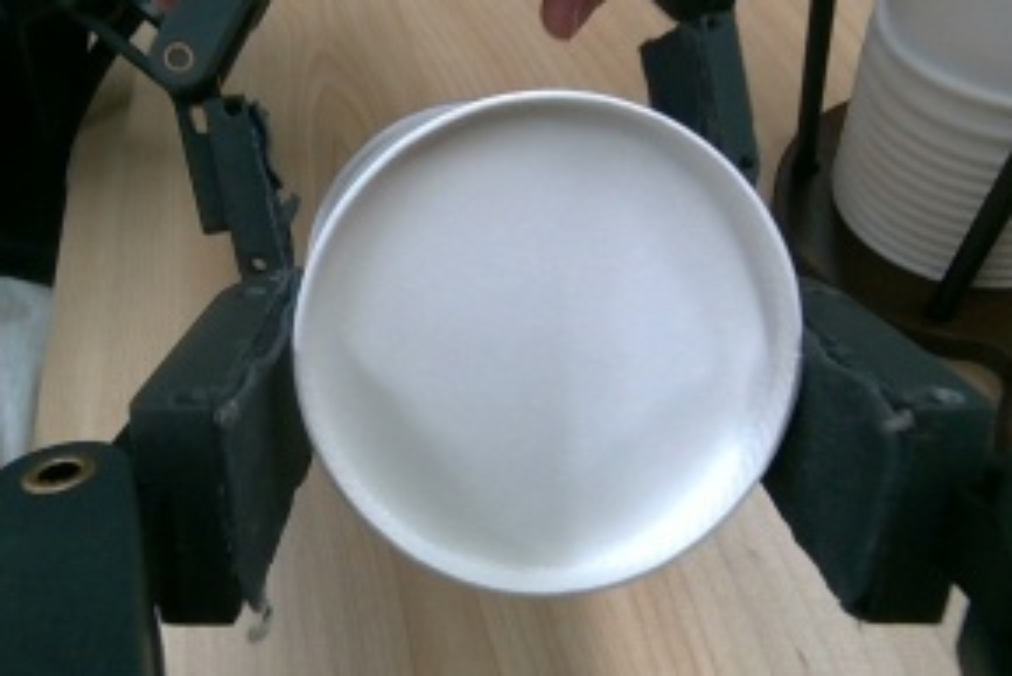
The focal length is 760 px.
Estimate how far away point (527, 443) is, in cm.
8.3
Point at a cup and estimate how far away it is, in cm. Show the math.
Pixel: (548, 334)
Edges: (295, 343), (796, 343)
Size in the image = 796 - 295 = 501 px
True size: about 5.3 cm
Distance = focal length * true size / size in the image = 760 * 5.3 / 501 = 8.0 cm
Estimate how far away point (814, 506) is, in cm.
8.2
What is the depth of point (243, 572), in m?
0.07
